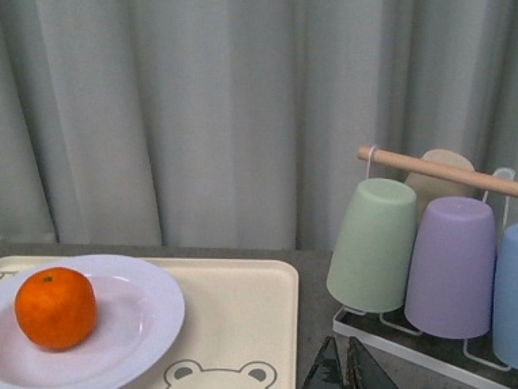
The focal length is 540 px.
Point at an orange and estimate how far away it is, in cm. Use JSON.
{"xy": [54, 302], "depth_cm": 49.8}
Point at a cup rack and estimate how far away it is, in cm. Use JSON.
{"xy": [467, 361], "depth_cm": 50.6}
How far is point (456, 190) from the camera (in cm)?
50.0
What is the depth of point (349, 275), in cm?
49.0
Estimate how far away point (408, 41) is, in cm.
60.1
